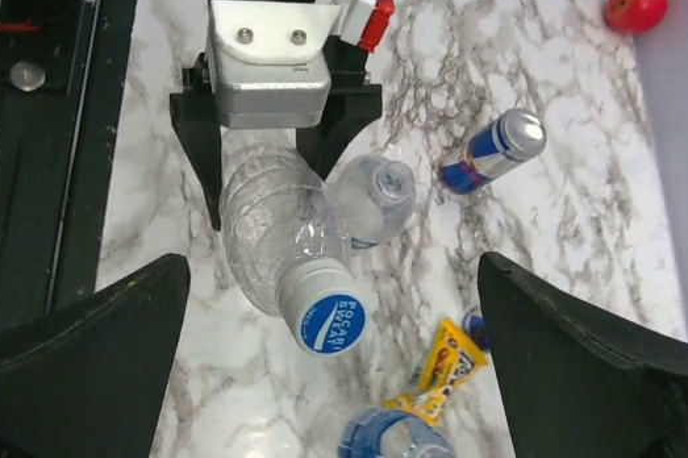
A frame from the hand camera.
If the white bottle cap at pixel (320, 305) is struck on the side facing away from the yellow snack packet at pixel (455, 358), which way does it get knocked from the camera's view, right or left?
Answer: right
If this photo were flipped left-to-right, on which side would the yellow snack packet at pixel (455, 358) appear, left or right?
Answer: left
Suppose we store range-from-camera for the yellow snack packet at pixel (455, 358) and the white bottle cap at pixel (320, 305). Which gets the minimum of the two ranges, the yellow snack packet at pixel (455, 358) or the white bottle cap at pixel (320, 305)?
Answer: the white bottle cap
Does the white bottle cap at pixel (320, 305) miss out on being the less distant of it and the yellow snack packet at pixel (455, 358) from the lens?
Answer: no
